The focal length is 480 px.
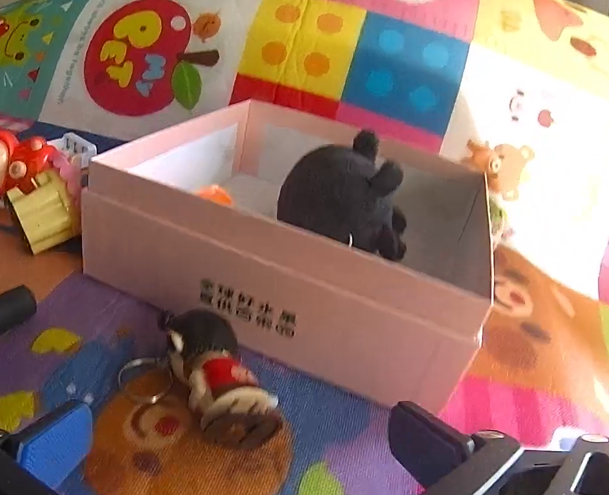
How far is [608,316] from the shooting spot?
392mm

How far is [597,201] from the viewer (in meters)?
0.410

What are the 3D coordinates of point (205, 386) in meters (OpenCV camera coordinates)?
(-0.036, 0.051, 0.170)

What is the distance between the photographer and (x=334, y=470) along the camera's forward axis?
0.580 feet

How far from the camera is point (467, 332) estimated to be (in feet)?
0.606

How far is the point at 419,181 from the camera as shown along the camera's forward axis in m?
0.356

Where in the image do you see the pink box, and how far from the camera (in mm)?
[296, 301], 204 mm

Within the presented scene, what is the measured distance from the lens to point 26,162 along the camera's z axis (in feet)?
0.901

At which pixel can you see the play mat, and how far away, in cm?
[167,488], 15.3 cm

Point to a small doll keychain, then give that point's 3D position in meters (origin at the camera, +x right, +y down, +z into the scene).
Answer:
(225, 384), at (-0.029, 0.050, 0.170)

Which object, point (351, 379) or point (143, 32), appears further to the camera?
point (143, 32)

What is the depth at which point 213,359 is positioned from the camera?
0.180 m

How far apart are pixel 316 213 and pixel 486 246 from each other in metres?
0.100

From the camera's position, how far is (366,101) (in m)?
0.421

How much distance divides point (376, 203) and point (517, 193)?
220 millimetres

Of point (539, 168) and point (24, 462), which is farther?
point (539, 168)

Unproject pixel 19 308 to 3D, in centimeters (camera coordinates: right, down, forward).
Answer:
(-13.4, 2.7, 19.7)

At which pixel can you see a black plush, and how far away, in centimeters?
(338,191), 27.7 centimeters

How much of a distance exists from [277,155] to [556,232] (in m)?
0.276

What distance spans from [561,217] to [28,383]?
1.480ft

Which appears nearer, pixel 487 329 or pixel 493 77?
pixel 487 329
